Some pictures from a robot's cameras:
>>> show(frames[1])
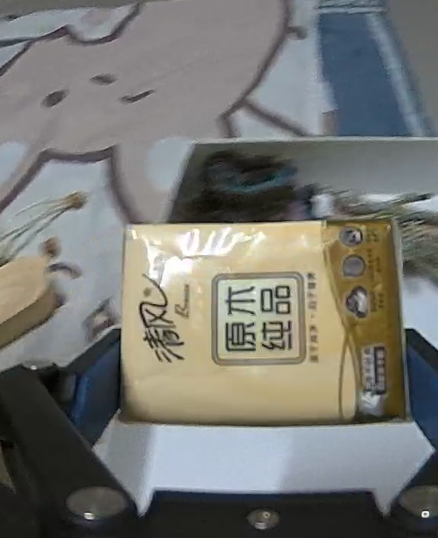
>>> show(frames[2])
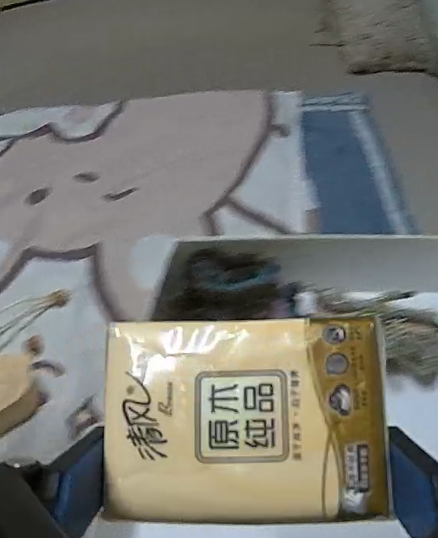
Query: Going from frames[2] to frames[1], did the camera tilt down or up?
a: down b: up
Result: a
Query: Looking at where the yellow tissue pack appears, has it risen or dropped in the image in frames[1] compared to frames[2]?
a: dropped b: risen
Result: b
